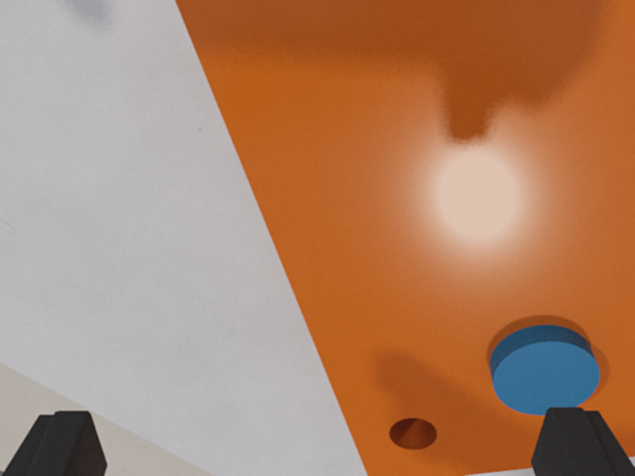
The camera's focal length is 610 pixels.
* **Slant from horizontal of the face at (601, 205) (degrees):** 0
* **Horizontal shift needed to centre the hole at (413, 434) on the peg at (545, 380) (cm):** 6
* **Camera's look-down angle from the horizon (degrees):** 57
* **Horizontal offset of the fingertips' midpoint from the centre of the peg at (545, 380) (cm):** 8
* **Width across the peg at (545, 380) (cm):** 3
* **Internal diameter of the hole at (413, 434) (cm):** 2
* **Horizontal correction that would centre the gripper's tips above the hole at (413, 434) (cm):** 9
